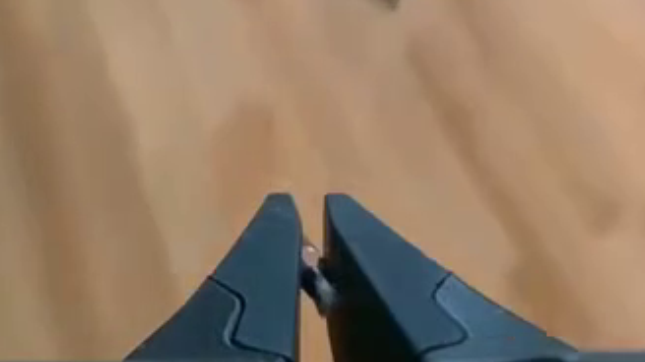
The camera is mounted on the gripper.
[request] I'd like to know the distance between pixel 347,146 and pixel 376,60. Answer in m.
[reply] I'd say 0.064 meters.
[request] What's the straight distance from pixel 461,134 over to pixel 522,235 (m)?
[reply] ~0.066 meters
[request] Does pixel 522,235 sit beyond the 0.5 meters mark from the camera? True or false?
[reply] false
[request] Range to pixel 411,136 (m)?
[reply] It's 0.385 meters away.
